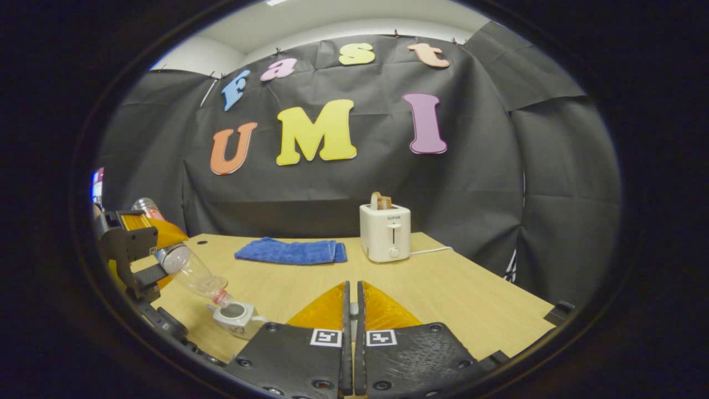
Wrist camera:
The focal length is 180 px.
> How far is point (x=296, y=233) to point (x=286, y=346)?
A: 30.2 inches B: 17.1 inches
A
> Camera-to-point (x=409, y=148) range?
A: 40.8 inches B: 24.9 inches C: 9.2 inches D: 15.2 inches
B
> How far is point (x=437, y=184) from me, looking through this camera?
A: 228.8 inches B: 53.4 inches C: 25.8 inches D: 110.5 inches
C
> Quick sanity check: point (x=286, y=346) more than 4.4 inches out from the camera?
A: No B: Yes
A
